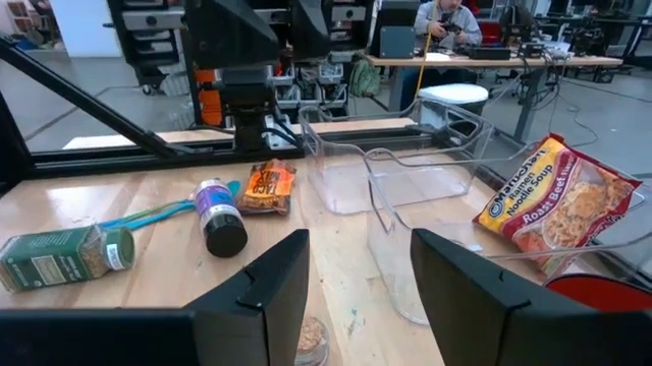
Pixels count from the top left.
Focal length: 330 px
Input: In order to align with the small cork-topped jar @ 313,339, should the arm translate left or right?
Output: left
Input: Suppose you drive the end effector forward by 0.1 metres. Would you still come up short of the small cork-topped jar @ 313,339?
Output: no
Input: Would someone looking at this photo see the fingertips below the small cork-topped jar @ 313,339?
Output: no
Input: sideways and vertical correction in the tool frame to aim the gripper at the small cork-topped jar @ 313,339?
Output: left 0.020 metres / down 0.119 metres
